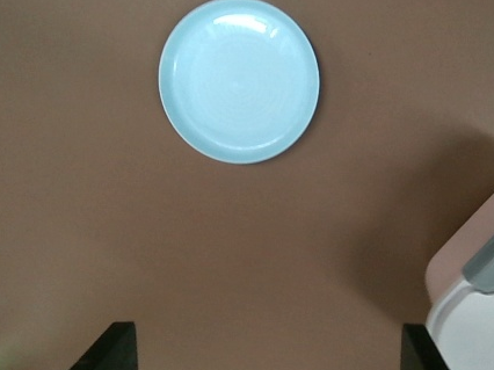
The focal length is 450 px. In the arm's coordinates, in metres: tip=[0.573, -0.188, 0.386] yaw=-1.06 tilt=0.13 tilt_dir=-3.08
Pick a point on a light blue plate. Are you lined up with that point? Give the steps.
Light blue plate: at (238, 63)
Spot straight below the gripper: (306, 165)
Error right in the image ≈ -0.076 m
Error up in the image ≈ 0.122 m
Image right, in the arm's axes = (cos(yaw), sin(yaw)) = (cos(-1.06), sin(-1.06)) = (0.489, -0.872)
Image up, in the arm's axes = (-sin(yaw), cos(yaw)) = (0.872, 0.489)
Move = error right × image right + error up × image up = -0.076 × (0.489, -0.872) + 0.122 × (0.872, 0.489) = (0.069, 0.126) m
Goal = tip + move = (0.573, -0.188) + (0.069, 0.126) = (0.642, -0.062) m
Length of the move = √(0.069² + 0.126²) = 0.144 m
Lined up (within 0.02 m)? 0.144 ≥ 0.02, so no
